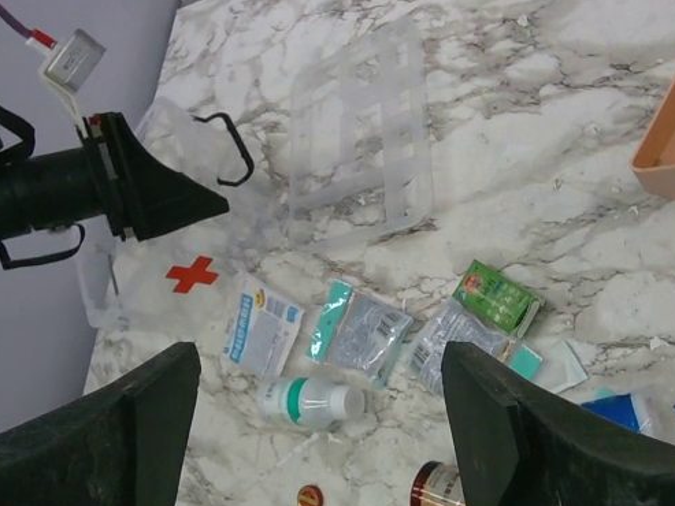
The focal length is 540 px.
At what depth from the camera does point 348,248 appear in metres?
0.519

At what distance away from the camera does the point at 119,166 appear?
0.422 meters

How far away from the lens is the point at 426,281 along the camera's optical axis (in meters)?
0.454

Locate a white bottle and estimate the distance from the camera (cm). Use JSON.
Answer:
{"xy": [316, 397], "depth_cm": 45.0}

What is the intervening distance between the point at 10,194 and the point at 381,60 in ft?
1.164

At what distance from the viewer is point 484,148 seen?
1.473 ft

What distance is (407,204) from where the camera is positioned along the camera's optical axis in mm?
486

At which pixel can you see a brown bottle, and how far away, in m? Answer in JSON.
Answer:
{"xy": [445, 497], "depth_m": 0.353}

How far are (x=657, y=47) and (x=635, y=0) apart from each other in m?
0.044

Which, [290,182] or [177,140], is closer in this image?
[290,182]

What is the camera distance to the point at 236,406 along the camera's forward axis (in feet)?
1.872

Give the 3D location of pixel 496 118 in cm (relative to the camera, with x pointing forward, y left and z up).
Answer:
(44.8, -13.1, 11.1)

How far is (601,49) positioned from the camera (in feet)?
1.324

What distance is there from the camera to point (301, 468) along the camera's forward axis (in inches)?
19.47

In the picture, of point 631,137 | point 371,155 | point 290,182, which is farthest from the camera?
point 290,182

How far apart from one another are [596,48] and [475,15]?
4.79 inches

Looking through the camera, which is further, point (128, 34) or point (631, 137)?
point (128, 34)

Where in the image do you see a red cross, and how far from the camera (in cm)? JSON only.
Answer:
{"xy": [193, 275], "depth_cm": 67.3}

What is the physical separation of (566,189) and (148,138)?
0.641 meters

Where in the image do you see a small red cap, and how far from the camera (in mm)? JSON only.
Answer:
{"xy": [311, 499], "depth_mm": 472}

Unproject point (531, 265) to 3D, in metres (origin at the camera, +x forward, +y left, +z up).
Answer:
(0.399, -0.145, -0.010)
